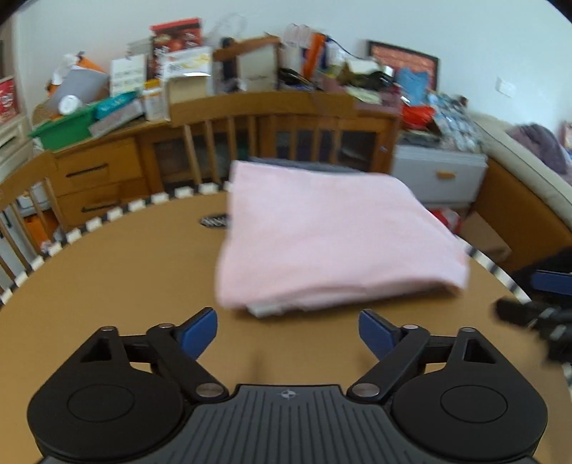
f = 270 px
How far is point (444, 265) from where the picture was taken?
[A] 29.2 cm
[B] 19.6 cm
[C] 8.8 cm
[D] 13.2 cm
[A]

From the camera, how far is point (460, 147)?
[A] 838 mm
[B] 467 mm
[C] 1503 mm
[A]

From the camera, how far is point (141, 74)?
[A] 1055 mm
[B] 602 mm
[B]

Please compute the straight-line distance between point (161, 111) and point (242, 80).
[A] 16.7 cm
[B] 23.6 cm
[B]

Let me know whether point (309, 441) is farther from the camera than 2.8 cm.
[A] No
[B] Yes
[B]

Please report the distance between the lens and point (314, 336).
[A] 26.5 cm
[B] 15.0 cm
[A]

